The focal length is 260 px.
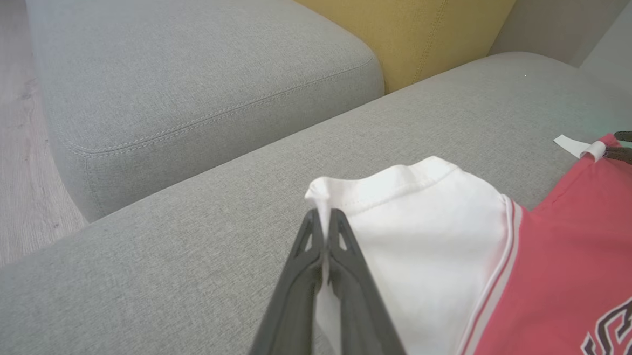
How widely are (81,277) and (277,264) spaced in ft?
0.457

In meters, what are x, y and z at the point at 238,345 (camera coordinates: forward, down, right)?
(0.147, 0.098, -0.045)

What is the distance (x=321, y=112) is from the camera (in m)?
0.457

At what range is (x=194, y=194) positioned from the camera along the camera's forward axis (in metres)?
0.240

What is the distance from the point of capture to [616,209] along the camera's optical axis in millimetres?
217

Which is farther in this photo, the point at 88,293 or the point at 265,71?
the point at 265,71

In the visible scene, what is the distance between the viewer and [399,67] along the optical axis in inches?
22.16

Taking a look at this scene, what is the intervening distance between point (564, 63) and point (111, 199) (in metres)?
0.832

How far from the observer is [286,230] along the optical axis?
20.2 cm

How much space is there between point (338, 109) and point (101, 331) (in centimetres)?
42.6

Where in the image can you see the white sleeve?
[421, 237]

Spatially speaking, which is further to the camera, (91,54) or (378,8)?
(378,8)

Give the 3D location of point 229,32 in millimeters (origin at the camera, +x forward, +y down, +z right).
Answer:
(459, -245, -145)

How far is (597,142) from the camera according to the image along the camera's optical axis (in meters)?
0.266

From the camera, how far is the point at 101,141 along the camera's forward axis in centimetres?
31.6

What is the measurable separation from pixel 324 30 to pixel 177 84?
0.299 meters

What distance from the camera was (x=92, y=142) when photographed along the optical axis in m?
0.316

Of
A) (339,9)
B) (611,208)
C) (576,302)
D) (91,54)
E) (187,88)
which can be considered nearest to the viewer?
(576,302)
